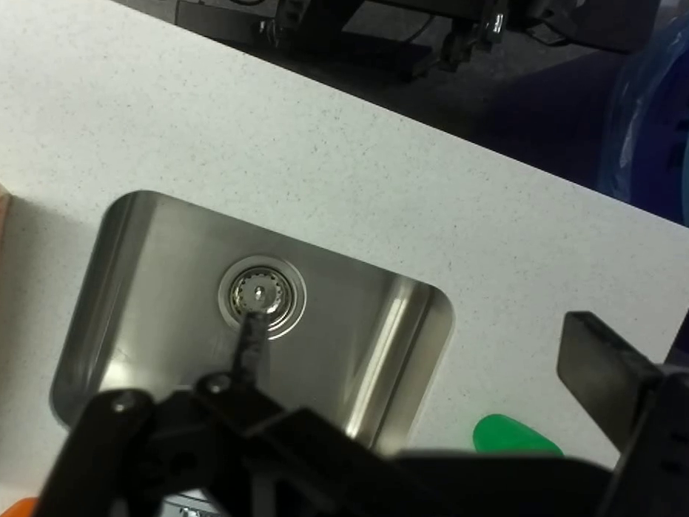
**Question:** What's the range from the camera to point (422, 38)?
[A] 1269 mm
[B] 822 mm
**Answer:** [A]

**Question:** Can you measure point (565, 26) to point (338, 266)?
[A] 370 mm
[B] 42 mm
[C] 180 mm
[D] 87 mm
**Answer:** [A]

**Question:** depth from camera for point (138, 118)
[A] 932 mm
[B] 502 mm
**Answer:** [B]

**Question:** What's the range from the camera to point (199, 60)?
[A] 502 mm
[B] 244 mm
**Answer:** [A]

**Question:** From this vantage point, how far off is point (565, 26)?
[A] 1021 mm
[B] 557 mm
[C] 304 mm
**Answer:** [B]

